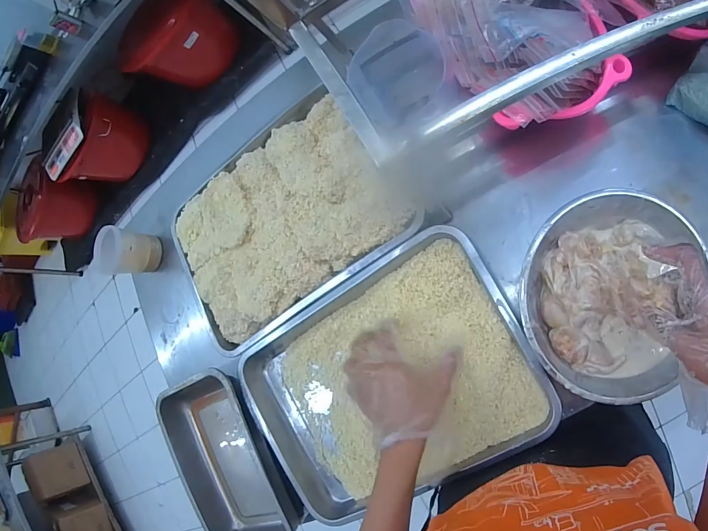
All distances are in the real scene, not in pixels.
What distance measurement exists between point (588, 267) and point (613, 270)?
30 mm

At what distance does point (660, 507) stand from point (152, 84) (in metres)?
2.328

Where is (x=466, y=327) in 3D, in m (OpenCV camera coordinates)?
(0.136, 0.074, 0.485)

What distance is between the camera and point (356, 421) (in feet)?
1.802

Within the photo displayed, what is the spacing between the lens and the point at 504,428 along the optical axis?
449mm

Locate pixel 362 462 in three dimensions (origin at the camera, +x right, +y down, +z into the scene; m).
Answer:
(0.007, 0.278, 0.538)

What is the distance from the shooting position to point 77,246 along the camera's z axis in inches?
88.27

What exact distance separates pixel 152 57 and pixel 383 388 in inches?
64.57

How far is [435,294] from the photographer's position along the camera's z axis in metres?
0.517

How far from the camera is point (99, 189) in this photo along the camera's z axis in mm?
1859

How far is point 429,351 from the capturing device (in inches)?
19.10

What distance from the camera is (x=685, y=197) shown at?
397mm

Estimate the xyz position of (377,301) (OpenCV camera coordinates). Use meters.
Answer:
(0.031, 0.047, 0.540)

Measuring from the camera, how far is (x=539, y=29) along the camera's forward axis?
0.368 m

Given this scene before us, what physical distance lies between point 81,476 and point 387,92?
8.799 feet

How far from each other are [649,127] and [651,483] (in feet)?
1.562

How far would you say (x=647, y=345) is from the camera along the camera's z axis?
39.1 cm

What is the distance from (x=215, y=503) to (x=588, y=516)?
0.639 meters
